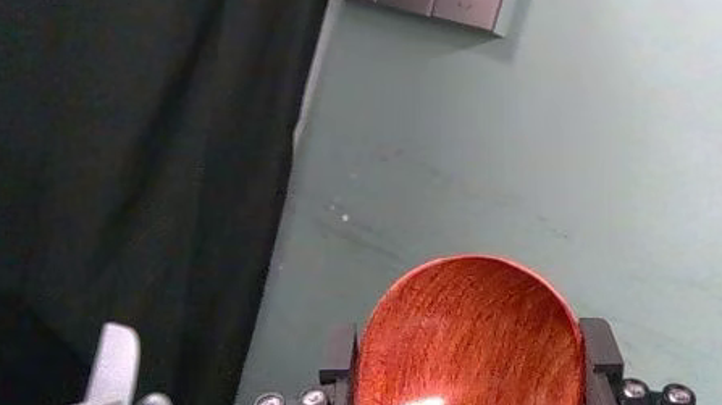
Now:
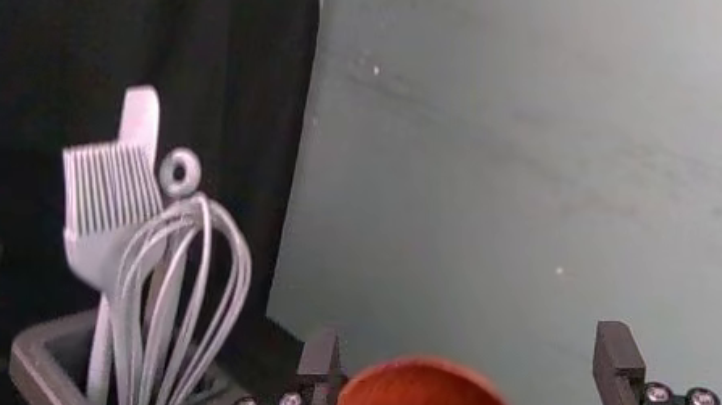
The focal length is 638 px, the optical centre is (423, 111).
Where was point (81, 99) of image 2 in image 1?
[49, 242]
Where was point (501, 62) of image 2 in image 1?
[466, 220]
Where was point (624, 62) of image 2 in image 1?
[581, 230]
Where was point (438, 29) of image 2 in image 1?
[407, 184]
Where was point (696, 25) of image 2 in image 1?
[648, 200]
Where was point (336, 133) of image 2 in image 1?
[303, 277]
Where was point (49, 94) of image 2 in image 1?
[17, 238]
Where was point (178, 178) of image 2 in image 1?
out of view
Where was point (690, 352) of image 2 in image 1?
out of view
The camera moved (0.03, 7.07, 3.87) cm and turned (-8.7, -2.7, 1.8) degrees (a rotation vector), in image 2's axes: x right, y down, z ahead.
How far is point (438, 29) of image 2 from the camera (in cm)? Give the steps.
Match in image 1: (407, 184)
Lens distortion: small
With the camera's turn undone = (407, 184) rotated by (8.7, 2.7, -1.8) degrees = (438, 87)
Disparity in y = 87 - 29 = 58 px
Pixels from centre = 87 - 111 = -24 px
Depth = (focal length · move down - pixels from centre · move ahead) / disparity = (638 · 7.07 - (-24) · 3.87) / 58 = (4510.66 - (-92.88)) / 58 = 4603.54 / 58 = 79.4 cm
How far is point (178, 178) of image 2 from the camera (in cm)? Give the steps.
Match in image 1: out of view, so can't triangulate
Depth ≈ 26.7 cm
